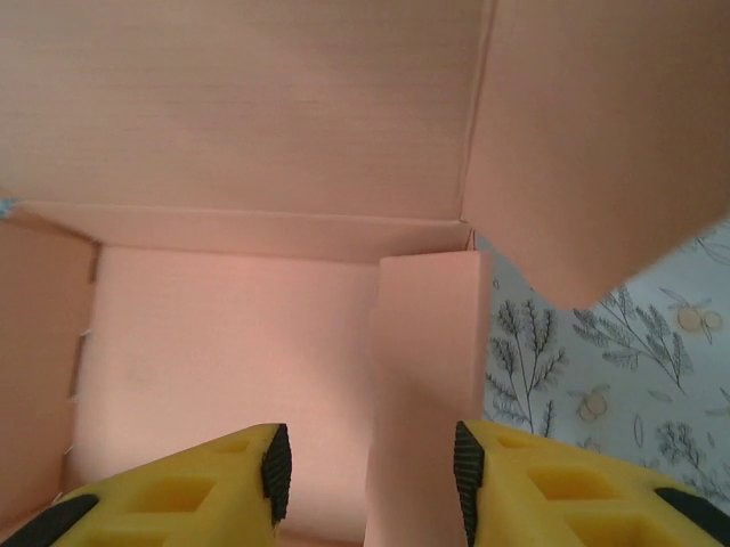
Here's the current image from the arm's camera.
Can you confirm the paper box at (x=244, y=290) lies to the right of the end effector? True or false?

False.

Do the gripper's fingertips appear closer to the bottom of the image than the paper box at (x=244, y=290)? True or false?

True.

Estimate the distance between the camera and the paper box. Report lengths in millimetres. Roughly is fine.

180

